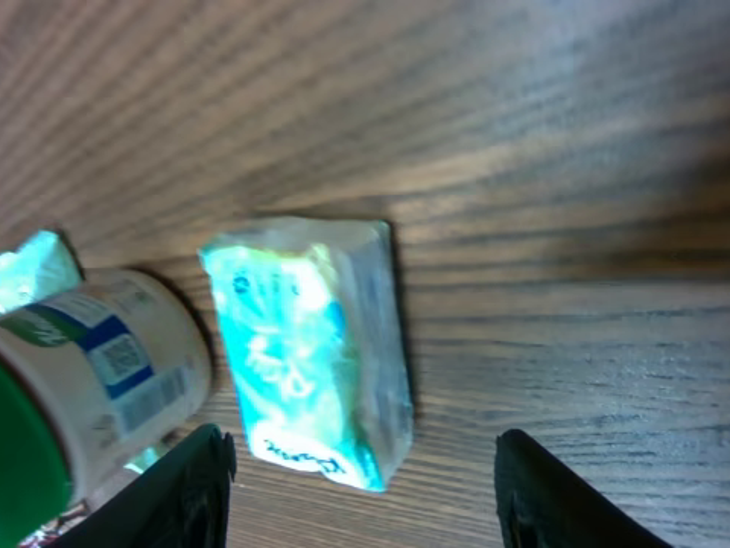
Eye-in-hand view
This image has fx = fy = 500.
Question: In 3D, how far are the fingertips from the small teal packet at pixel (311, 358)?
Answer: 3.5 cm.

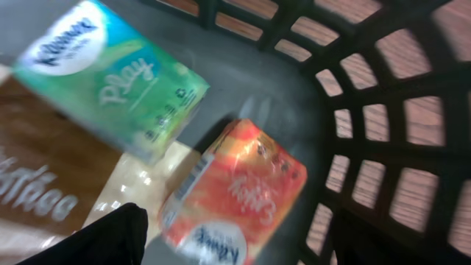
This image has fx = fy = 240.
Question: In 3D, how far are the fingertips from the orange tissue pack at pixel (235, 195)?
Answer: 3.0 cm.

